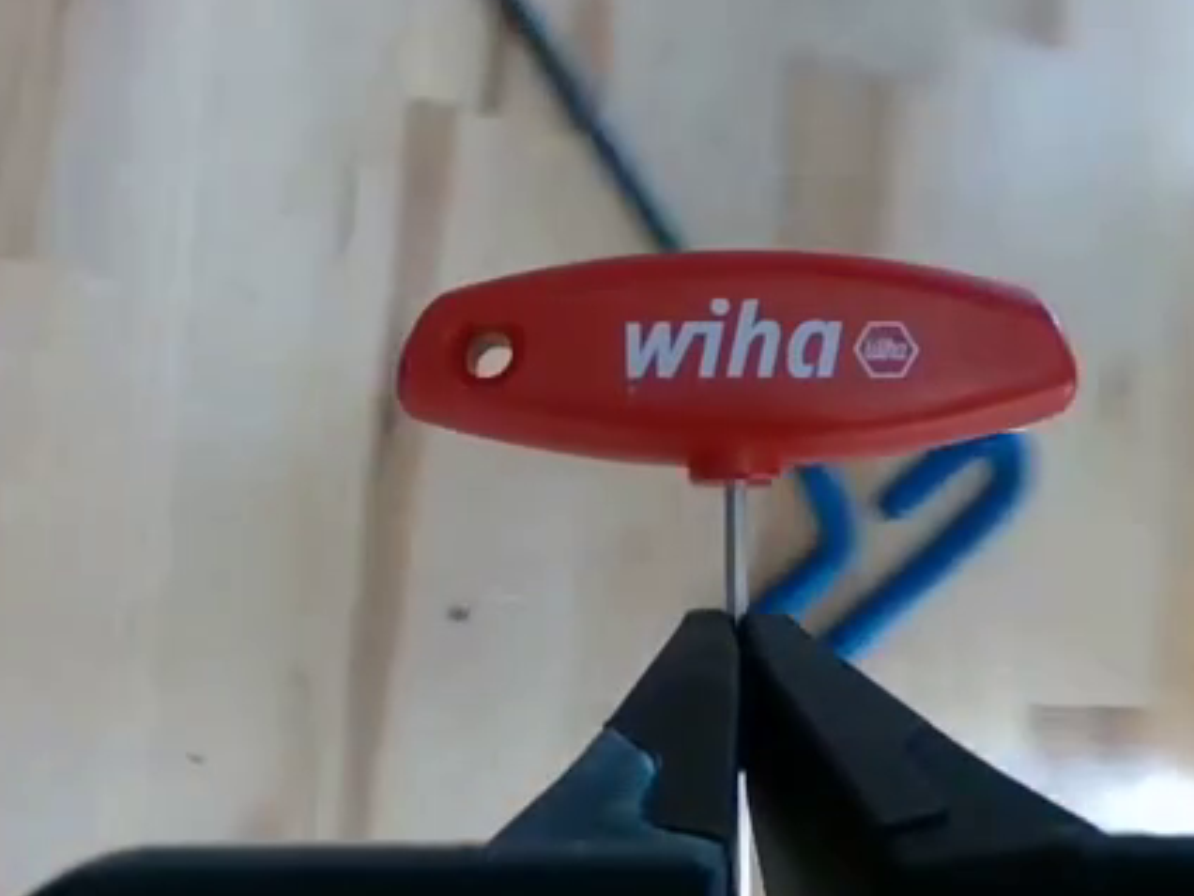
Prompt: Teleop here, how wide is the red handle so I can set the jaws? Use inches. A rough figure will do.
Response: 1 in

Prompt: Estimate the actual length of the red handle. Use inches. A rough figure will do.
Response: 3 in

